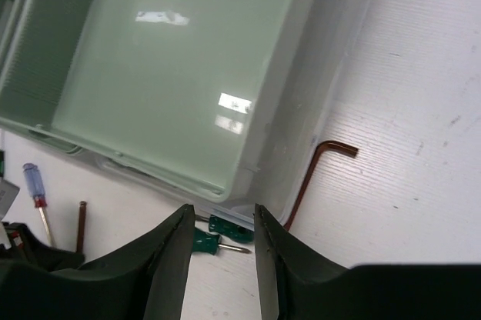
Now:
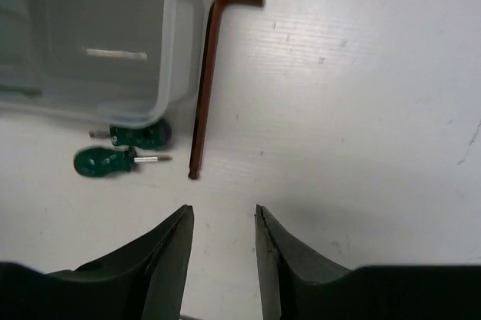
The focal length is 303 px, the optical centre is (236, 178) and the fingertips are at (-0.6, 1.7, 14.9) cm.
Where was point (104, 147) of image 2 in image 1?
[199, 229]
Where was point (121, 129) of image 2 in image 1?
[221, 220]
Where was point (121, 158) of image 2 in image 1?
[213, 243]
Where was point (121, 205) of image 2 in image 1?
[194, 280]
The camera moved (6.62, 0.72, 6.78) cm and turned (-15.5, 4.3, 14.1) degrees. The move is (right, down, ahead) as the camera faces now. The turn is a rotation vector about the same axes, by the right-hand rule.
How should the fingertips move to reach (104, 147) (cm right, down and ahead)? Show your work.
Same point in image 1: (199, 229)
Lens distortion: small
With the camera's turn undone = (199, 229) rotated by (15.5, -4.3, -14.1) degrees = (180, 158)
Shift in x = 180 − 104 = 76 px
Pixels from centre = 180 − 236 = -56 px
Depth = (focal length × move right − pixels from centre × move ahead) ÷ shift = (303 × 6.62 − (-56) × 6.78) ÷ 76 = (2005.86 − (-379.68)) ÷ 76 = 2385.54 ÷ 76 = 31.4 cm
Right of the camera = (x − centre x) × depth ÷ focal length = (104 − 236) × 31.4 ÷ 303 = -13.7 cm
Down from the camera = (y − centre y) × depth ÷ focal length = (147 − 178) × 31.4 ÷ 303 = -3.2 cm
Offset = (right, down, depth) − fingertips = (-13.7, -3.2, 31.4) − (-0.6, 1.7, 14.9) = (-13.1, -4.9, 16.5) cm
If I closed now, would that point be between the fingertips? no
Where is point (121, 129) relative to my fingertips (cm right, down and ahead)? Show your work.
Same point in image 1: (221, 220)
Lens distortion: small
With the camera's turn undone = (221, 220) rotated by (15.5, -4.3, -14.1) degrees = (199, 144)
Shift in x = 199 − 121 = 78 px
Pixels from centre = 199 − 236 = -37 px
Depth = (focal length × move right − pixels from centre × move ahead) ÷ shift = (303 × 6.62 − (-37) × 6.78) ÷ 78 = (2005.86 − (-250.86)) ÷ 78 = 2256.72 ÷ 78 = 28.9 cm
Right of the camera = (x − centre x) × depth ÷ focal length = (121 − 236) × 28.9 ÷ 303 = -11.0 cm
Down from the camera = (y − centre y) × depth ÷ focal length = (129 − 178) × 28.9 ÷ 303 = -4.7 cm
Offset = (right, down, depth) − fingertips = (-11.0, -4.7, 28.9) − (-0.6, 1.7, 14.9) = (-10.4, -6.4, 14.0) cm
If I closed now, would that point be between the fingertips? no
